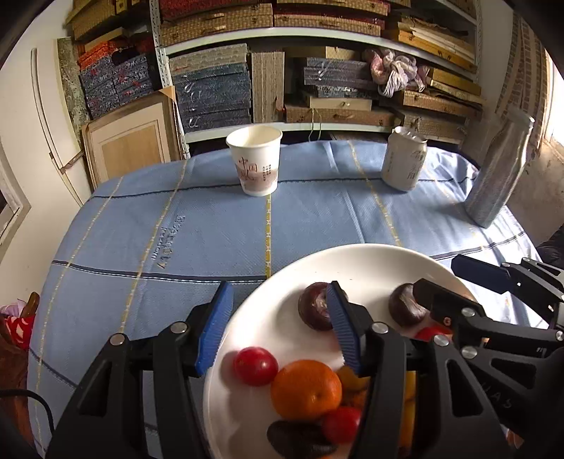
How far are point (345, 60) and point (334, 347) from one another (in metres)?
1.187

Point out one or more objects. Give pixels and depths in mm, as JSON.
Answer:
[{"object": "white round plate", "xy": [370, 261], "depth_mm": 189}]

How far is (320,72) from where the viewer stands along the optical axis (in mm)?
839

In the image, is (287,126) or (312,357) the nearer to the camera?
(312,357)

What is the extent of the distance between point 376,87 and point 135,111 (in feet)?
4.136

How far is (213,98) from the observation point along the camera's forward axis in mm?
912

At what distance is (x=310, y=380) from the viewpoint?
4.18 inches

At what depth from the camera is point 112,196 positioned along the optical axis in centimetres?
32.6

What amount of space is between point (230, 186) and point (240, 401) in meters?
0.282

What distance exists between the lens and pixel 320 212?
0.905 ft

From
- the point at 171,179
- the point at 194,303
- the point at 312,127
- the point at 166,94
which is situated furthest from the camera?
the point at 312,127

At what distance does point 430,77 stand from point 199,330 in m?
1.385

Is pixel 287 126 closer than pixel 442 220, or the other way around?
pixel 442 220

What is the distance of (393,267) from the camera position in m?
0.186

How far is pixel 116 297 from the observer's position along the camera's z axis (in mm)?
193

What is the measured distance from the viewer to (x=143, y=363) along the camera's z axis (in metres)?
0.061

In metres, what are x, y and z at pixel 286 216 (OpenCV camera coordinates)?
(0.009, -0.021, 0.273)

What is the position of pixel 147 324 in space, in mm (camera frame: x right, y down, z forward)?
(-133, 93, 176)
